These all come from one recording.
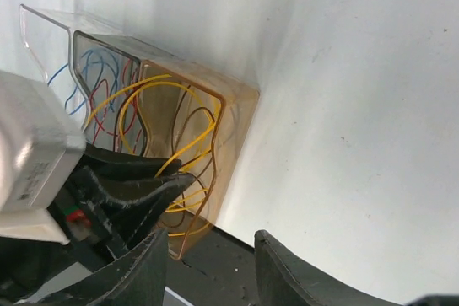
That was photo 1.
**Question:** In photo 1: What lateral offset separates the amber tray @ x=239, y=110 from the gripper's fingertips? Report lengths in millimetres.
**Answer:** Right by 22 mm.

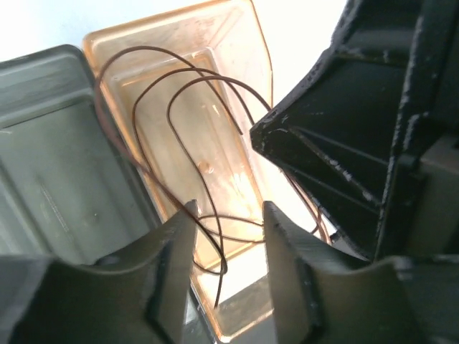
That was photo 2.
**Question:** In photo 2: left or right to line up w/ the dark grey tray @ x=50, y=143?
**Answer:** Left.

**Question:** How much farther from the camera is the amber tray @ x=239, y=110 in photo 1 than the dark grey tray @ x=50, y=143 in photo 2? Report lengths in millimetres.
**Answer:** 100 mm.

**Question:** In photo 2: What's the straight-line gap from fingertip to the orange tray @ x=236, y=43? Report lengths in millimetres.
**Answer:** 124 mm.

